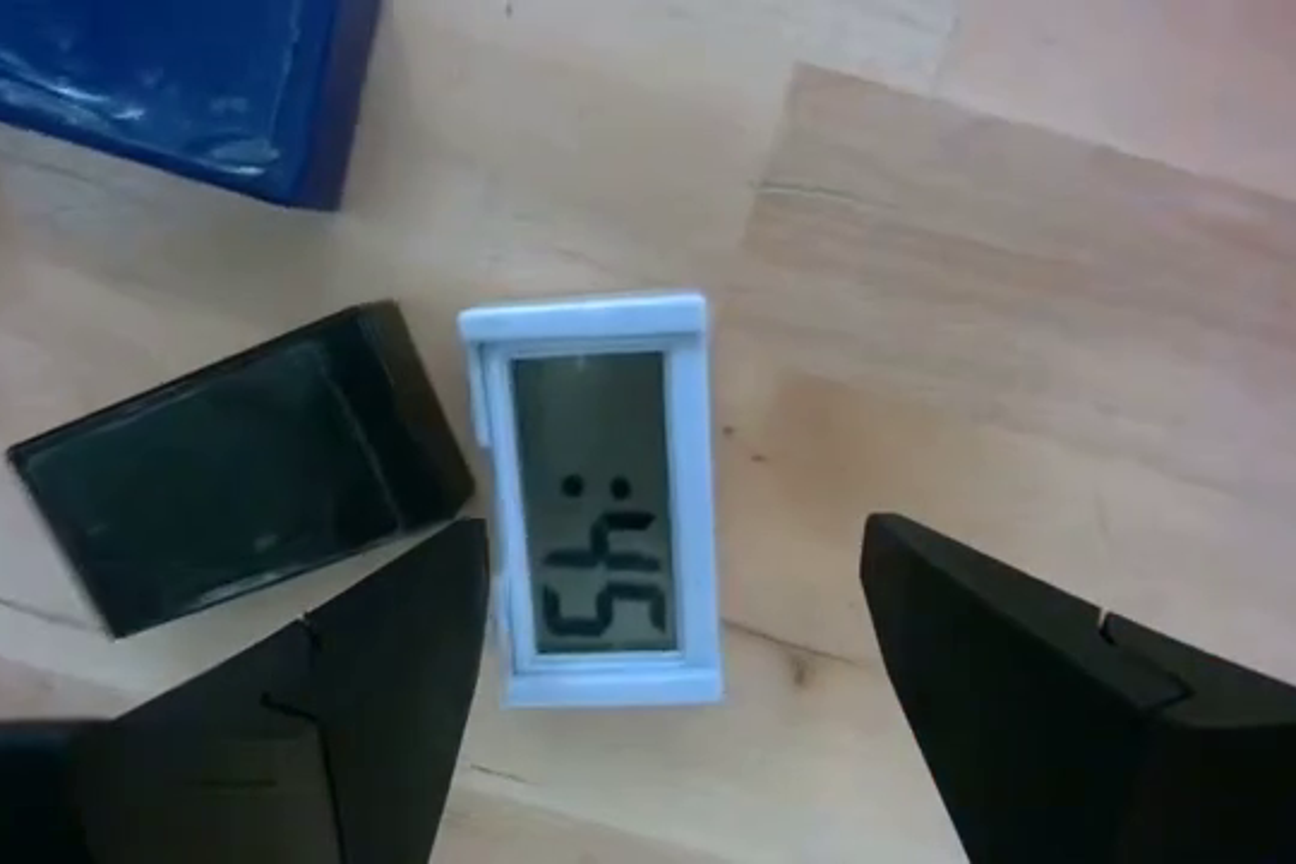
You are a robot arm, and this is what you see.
Which half, top or bottom, does the blue rectangle occupy after the frame is given a three-quarter turn anticlockwise?
Top
If the photo were a map with north at the top, would the black flat block at (217,493) be north of the blue rectangle?
No
If this image were a map with north pointing up, which of the blue rectangle or the black flat block at (217,493) would lie further north?
The blue rectangle
